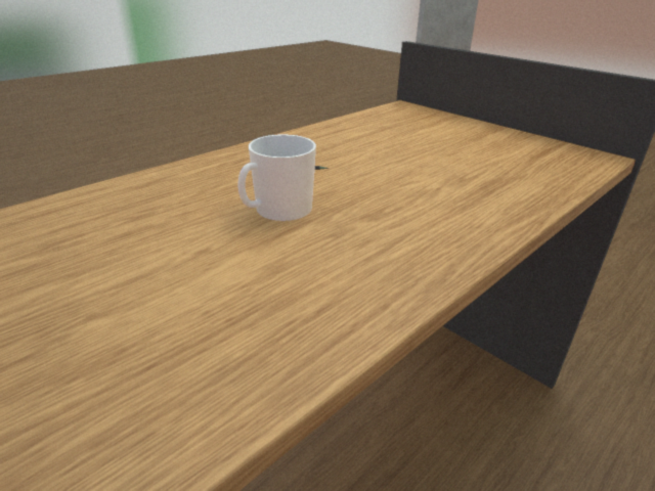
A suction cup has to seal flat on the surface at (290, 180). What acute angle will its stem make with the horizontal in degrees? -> 3
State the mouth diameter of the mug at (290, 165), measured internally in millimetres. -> 92
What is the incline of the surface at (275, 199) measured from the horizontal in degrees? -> 86
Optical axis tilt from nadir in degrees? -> 58
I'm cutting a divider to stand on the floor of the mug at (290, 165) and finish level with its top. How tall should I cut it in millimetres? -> 96
